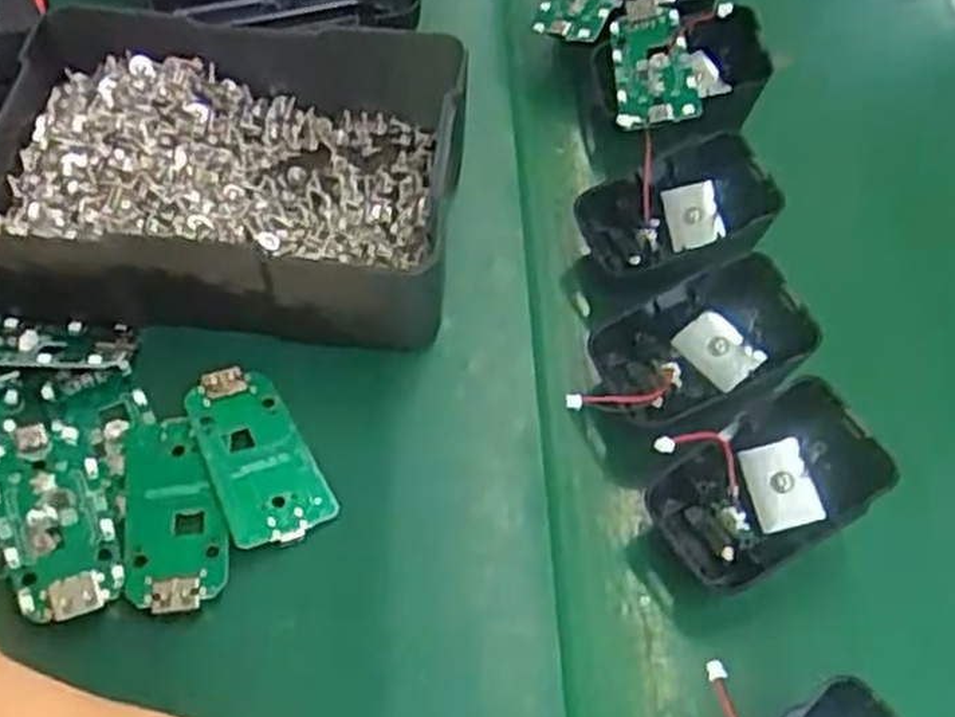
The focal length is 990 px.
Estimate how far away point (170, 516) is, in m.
0.300
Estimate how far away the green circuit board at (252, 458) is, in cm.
31.5
